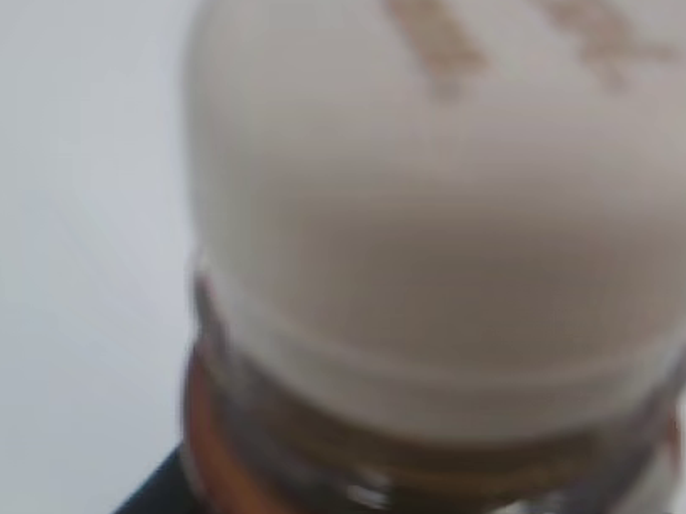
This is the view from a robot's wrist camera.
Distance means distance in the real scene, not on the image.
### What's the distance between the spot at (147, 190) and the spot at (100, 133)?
about 3.6 centimetres

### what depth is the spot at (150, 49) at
about 38.3 centimetres

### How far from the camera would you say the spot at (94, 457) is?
about 32.2 centimetres

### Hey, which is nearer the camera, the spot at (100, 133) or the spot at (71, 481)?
the spot at (71, 481)

